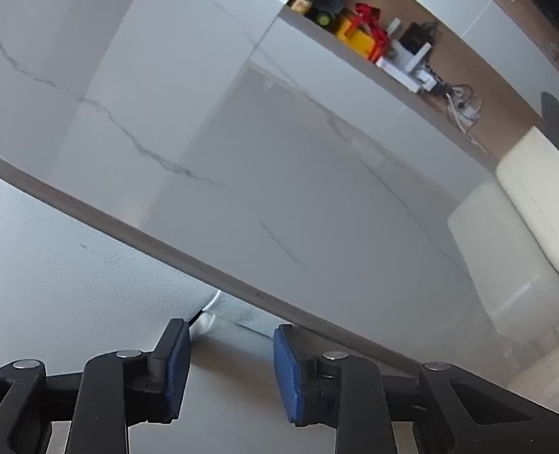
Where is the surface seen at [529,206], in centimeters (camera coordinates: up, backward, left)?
(2.7, -58.0, -34.1)

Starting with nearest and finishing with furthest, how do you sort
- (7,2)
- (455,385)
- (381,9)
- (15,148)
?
(455,385) < (15,148) < (7,2) < (381,9)

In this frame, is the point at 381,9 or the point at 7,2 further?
the point at 381,9

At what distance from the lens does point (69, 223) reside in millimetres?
139

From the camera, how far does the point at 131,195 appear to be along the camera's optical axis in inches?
5.76

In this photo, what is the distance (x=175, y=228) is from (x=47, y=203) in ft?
0.136

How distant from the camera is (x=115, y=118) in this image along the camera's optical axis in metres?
0.167

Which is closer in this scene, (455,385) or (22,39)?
(455,385)

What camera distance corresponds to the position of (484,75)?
1.919 meters

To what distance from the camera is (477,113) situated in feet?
6.734

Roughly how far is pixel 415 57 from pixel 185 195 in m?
1.970

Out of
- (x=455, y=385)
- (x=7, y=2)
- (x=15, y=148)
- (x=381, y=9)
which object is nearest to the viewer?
(x=455, y=385)

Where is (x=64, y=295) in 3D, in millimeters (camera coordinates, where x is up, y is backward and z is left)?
(-25, -157, 77)

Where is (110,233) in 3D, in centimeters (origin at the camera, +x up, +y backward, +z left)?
(-0.2, -13.7, 5.1)

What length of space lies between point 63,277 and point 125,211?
0.038m

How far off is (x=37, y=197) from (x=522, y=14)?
6.770 ft

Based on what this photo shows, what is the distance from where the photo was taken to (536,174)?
1.930 ft

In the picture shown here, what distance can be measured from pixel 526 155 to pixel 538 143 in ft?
0.087

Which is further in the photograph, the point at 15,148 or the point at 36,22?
the point at 36,22

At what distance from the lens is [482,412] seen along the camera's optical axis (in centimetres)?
8.1

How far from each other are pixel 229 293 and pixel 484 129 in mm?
2257

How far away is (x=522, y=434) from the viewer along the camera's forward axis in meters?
0.067

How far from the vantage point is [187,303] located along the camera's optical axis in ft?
0.500
